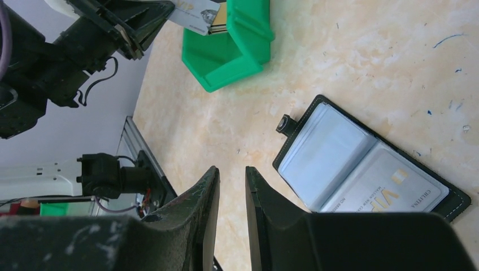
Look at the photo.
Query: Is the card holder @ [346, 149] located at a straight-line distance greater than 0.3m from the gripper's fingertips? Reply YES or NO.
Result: NO
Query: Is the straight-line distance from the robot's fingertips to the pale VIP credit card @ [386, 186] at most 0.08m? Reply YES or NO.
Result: NO
